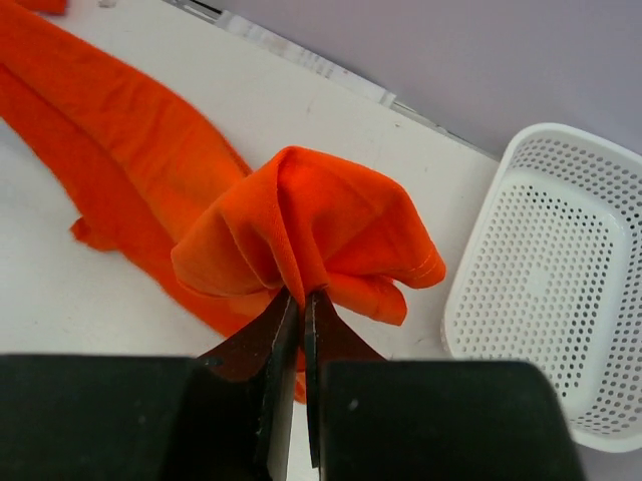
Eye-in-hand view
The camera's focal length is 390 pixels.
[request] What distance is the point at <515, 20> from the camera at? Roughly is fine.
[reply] 44 cm.
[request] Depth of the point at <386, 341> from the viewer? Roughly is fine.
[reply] 48 cm.
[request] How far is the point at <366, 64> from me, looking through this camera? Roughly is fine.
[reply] 60 cm.
